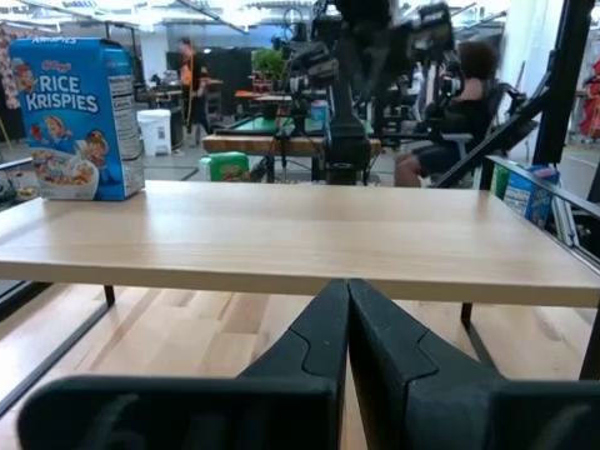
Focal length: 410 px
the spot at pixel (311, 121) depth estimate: 85.9 inches.
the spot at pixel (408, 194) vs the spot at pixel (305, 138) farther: The spot at pixel (305, 138).
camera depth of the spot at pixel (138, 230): 11.3 inches.
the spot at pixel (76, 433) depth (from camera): 1.4 inches.
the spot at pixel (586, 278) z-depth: 8.5 inches.
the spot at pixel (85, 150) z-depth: 13.1 inches.
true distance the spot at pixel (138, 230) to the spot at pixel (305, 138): 69.6 inches.
